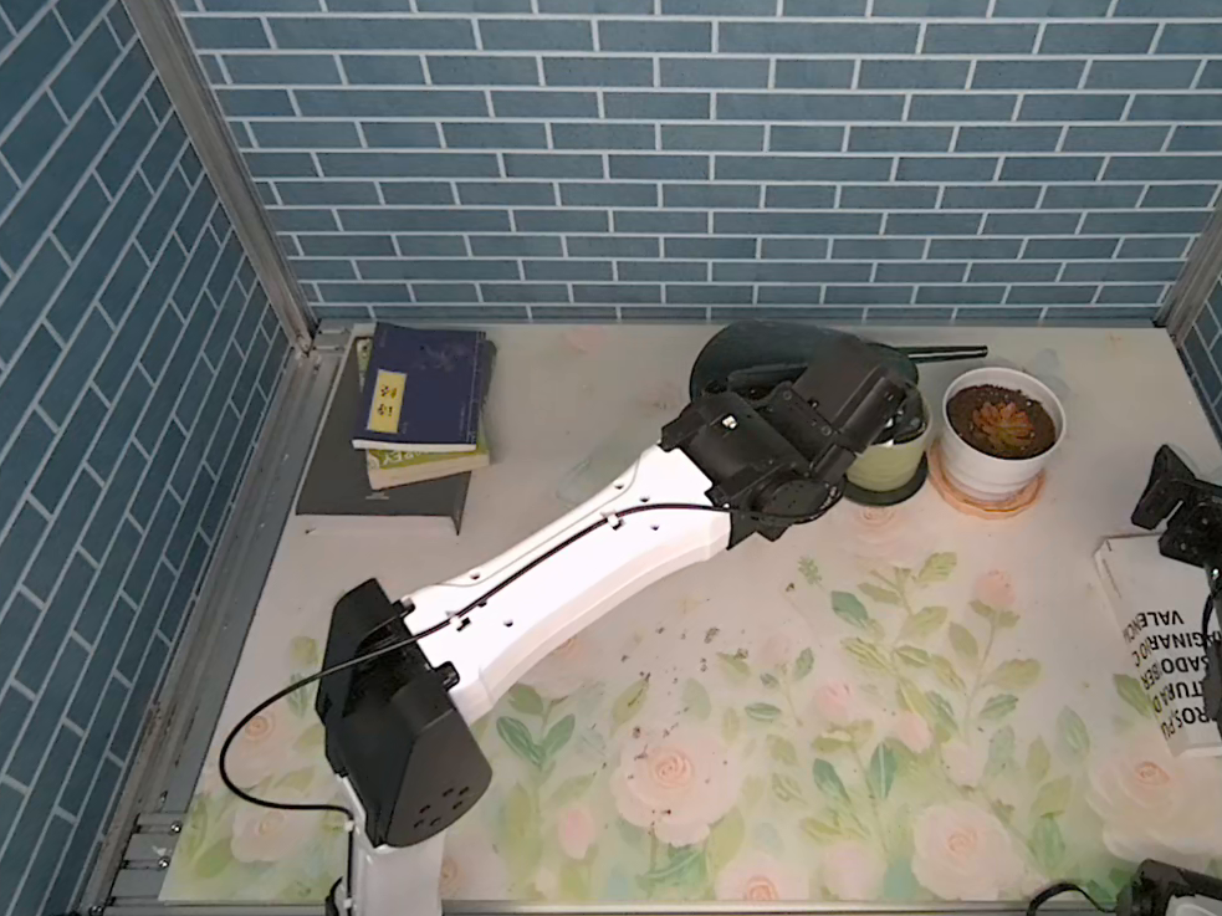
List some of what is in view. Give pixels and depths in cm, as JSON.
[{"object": "dark blue book", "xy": [405, 359], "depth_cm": 108.7}]
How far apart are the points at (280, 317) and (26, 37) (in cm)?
49.6
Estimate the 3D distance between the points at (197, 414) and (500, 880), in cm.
60.6
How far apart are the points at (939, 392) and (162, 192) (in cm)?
85.6
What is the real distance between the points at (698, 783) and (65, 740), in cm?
56.2
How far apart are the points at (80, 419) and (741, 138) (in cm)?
71.9
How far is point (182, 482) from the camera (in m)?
0.991
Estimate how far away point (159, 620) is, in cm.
95.6
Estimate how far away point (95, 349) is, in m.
0.856
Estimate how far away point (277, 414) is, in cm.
119.6
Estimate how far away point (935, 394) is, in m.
1.010
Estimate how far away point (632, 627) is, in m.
0.958
